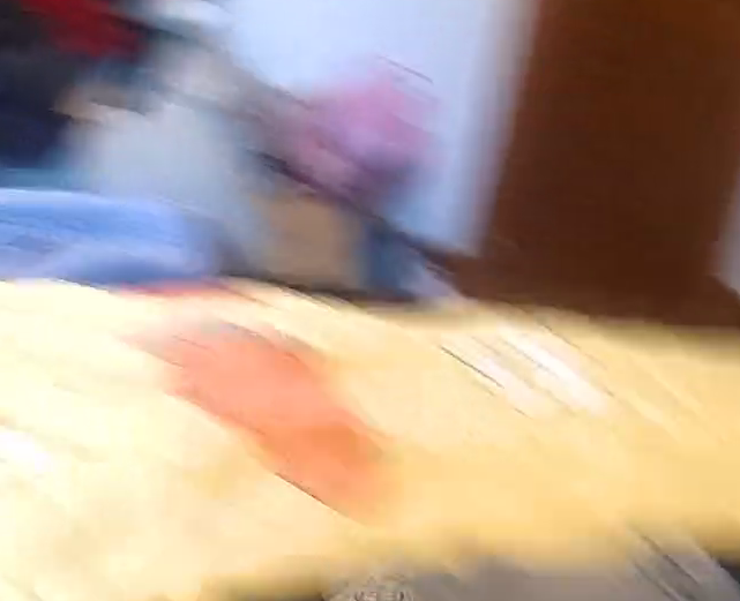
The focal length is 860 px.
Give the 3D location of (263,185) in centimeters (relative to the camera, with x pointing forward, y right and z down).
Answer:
(180.9, -22.1, -24.7)

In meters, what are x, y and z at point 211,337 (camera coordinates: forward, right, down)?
(0.501, -0.092, 0.020)

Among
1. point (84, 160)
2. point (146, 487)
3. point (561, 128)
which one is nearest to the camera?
point (146, 487)

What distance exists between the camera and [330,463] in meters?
0.400

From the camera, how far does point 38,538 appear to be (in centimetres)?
30.8

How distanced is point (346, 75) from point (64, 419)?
74.44 inches

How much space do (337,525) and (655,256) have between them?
228.5 centimetres

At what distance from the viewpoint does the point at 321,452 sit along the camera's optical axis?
0.406 metres

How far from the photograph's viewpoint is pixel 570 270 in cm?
242.2

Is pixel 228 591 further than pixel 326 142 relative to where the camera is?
No

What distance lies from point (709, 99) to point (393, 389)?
2175mm

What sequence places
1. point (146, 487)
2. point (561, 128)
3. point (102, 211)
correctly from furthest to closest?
point (561, 128) → point (102, 211) → point (146, 487)

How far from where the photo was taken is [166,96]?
1620 millimetres

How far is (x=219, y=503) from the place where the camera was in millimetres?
355

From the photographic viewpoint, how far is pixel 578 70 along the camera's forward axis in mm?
2226

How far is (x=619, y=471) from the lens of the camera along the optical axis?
0.450 m

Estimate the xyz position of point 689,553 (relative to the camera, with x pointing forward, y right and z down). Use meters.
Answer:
(0.395, 0.160, 0.121)

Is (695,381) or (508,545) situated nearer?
(508,545)

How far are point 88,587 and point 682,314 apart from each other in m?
2.506

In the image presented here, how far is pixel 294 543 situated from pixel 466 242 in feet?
6.843

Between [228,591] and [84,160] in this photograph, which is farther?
[84,160]

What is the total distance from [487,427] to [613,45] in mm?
2005

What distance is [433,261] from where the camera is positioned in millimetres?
2335
